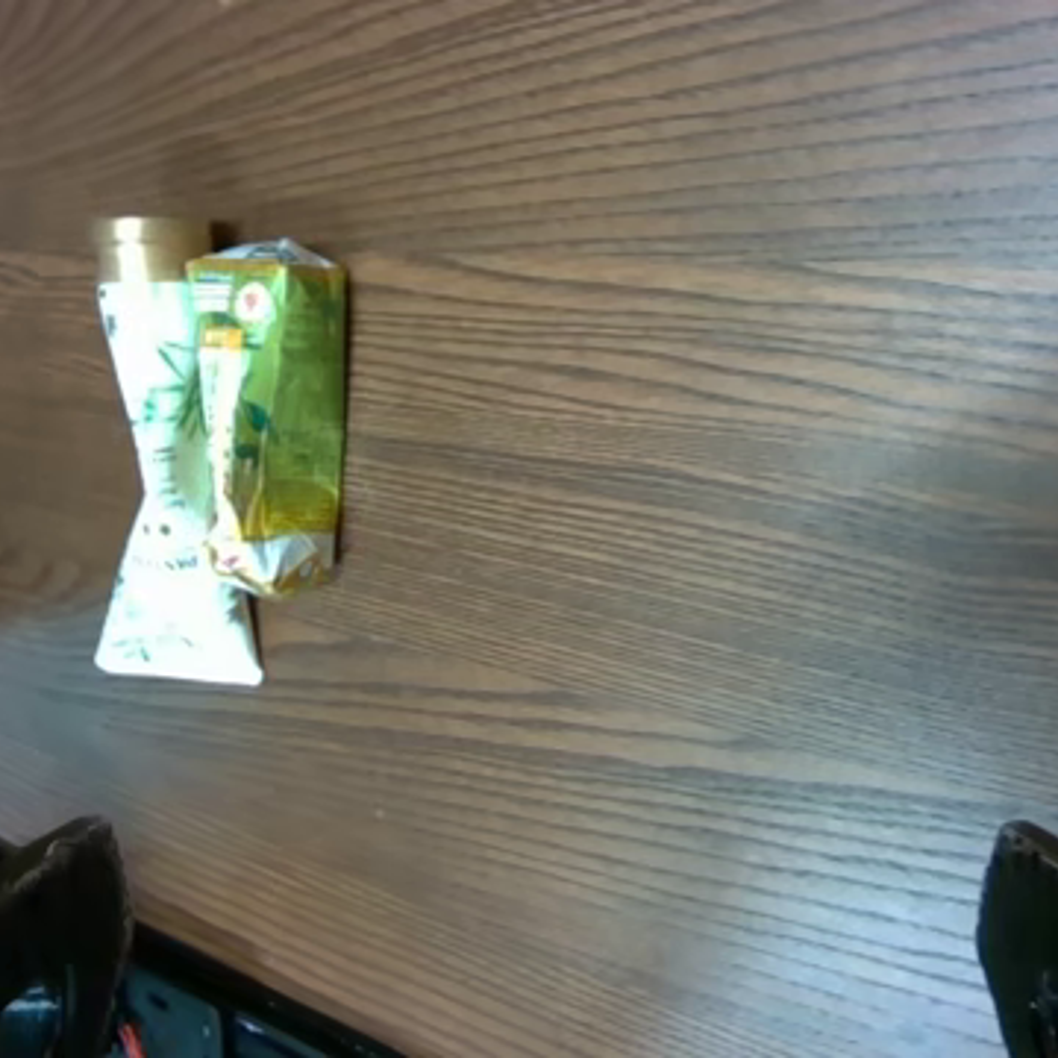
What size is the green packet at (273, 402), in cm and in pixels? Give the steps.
Real size: about 13.7 cm
Edge pixels: (265, 246), (284, 595)
Size in pixels = sqrt((284 - 265)^2 + (595 - 246)^2) = 350 px
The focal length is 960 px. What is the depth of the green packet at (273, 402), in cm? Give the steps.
Depth = focal length * real size / size in pixels = 960 * 13.7 / 350 = 37.6 cm
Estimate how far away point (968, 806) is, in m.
0.306
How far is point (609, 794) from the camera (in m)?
0.372
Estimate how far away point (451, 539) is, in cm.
38.7
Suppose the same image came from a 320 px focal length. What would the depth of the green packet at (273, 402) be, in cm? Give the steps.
Depth = focal length * real size / size in pixels = 320 * 13.7 / 350 = 12.5 cm
